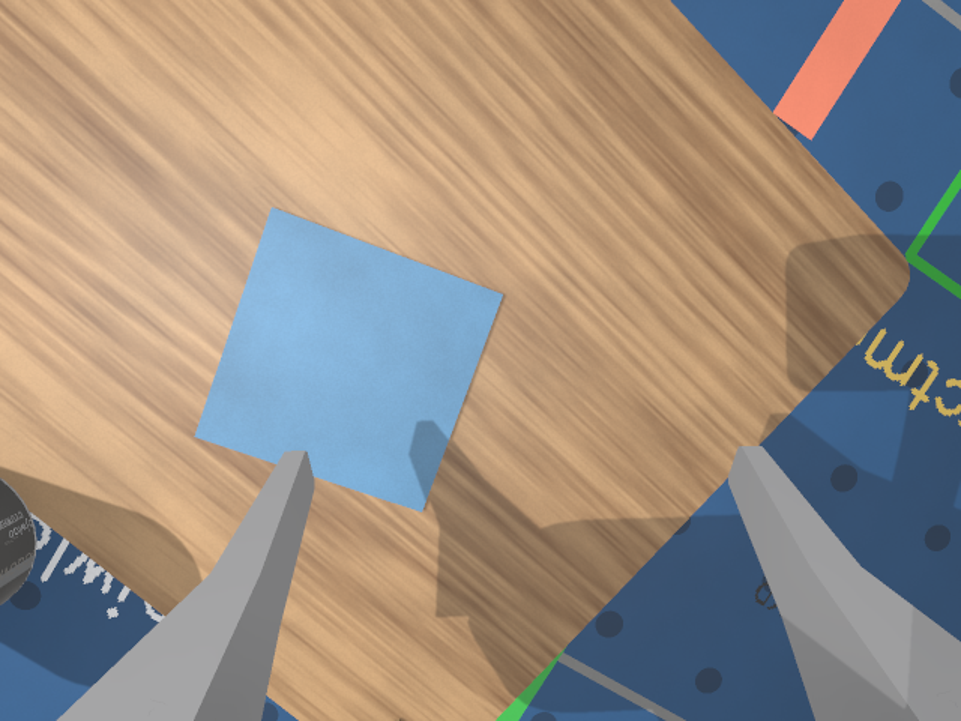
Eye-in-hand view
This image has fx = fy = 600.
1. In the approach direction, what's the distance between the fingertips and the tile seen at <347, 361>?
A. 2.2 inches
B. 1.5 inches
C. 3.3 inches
A.
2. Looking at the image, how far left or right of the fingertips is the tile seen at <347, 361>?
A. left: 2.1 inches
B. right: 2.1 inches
A.
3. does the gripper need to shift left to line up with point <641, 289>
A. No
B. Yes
A.
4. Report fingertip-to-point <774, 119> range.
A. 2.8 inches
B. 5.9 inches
B.
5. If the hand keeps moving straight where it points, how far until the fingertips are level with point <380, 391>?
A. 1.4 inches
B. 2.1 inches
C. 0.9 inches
B.
